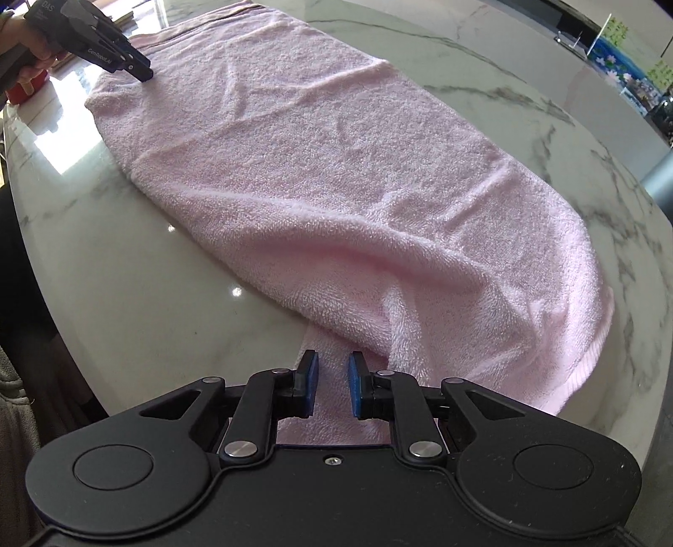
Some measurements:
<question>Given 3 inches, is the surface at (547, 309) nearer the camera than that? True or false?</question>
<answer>false</answer>
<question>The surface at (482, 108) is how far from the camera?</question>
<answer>10.2 inches</answer>
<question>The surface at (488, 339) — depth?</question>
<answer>6.1 inches</answer>
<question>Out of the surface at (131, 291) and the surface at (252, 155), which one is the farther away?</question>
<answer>the surface at (252, 155)</answer>
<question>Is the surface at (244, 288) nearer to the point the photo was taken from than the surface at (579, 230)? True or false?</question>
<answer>true</answer>
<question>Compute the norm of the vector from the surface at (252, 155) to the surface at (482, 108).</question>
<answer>9.2 inches</answer>
